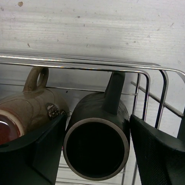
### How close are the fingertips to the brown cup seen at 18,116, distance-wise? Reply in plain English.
0.070 m away.

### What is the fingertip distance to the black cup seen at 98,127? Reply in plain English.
0.028 m, roughly.

